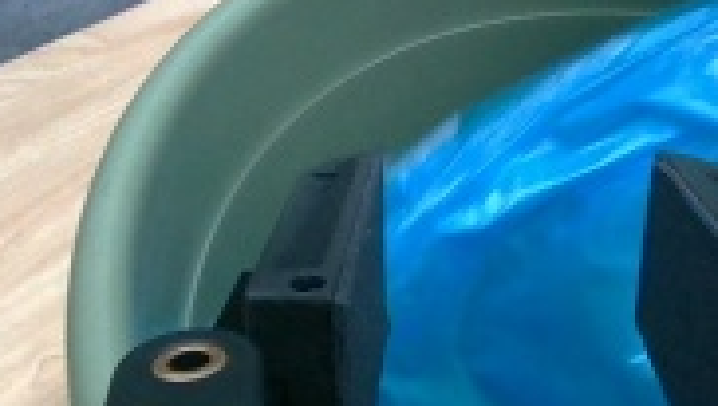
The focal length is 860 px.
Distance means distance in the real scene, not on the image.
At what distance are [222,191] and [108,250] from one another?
46mm

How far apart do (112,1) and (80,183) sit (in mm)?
1261

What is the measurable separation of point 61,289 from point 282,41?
0.234 meters

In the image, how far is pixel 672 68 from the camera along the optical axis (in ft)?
0.483

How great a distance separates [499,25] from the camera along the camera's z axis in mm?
219

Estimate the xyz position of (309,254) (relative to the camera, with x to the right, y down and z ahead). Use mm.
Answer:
(-4, 5, 83)

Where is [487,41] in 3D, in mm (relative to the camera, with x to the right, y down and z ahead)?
(34, -42, 219)

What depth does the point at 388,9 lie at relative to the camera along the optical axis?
0.200 m

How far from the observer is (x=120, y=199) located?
134 mm

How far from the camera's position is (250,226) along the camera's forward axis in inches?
7.11

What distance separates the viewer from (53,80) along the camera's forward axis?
1.557ft

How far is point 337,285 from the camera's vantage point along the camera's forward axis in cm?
7.6

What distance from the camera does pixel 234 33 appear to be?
16.6 cm

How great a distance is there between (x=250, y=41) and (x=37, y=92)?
332mm

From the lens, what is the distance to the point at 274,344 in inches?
2.99

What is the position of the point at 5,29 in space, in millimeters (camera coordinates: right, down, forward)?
(-602, -299, 1529)
